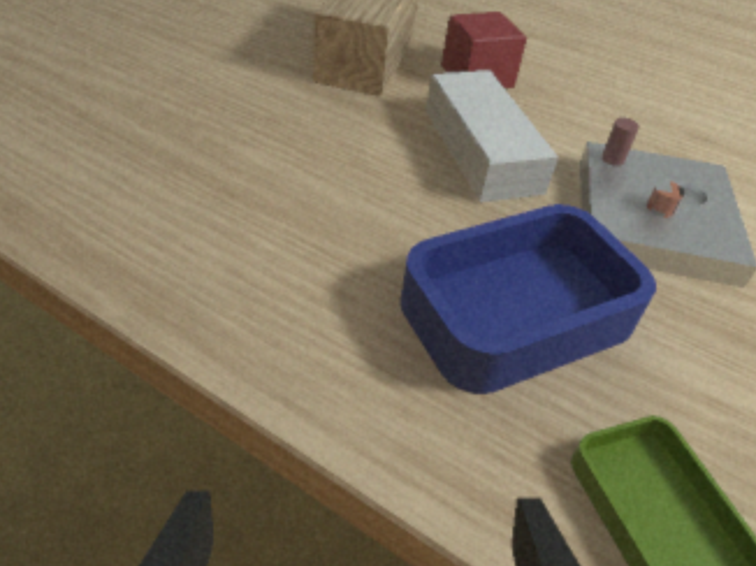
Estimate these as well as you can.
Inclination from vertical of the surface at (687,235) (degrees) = 90
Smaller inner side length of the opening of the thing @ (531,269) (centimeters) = 6.1
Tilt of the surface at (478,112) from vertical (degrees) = 90
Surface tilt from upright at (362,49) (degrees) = 0
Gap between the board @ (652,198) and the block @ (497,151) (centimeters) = 2.3
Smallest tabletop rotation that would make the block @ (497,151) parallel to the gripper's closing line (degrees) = 74
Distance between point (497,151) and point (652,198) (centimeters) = 9.3
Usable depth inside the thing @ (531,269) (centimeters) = 2.4
